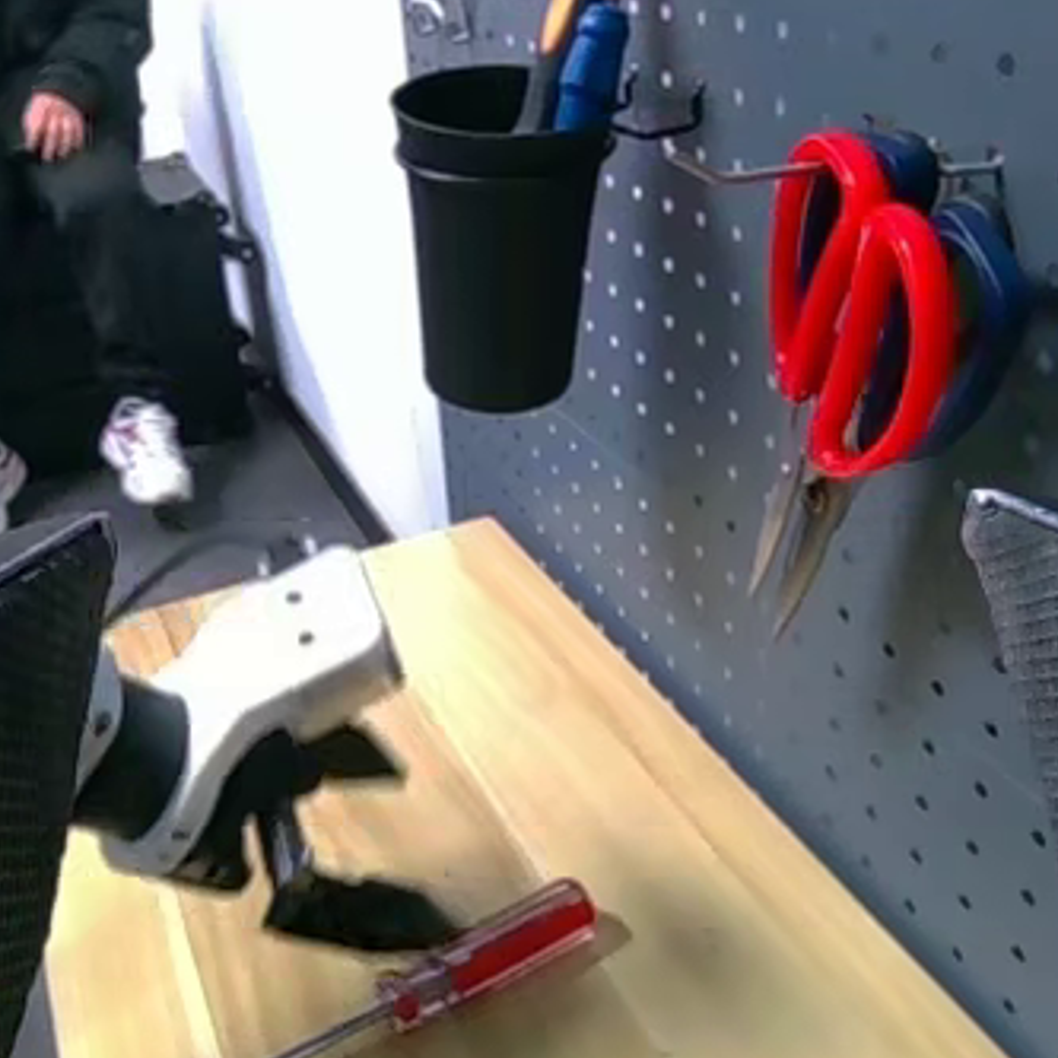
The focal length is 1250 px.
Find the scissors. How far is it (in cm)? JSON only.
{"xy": [922, 376], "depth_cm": 30.7}
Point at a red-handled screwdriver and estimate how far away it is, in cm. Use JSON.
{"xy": [532, 932], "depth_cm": 46.8}
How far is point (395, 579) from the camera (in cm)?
71.6
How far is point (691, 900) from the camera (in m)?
0.48
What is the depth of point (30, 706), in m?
0.08
